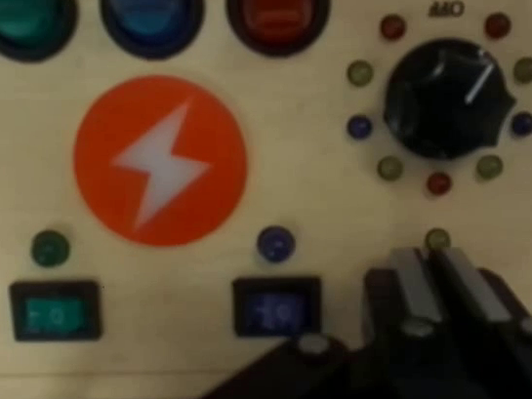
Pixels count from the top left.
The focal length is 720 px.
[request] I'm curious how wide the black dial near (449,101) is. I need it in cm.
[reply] 2.6 cm
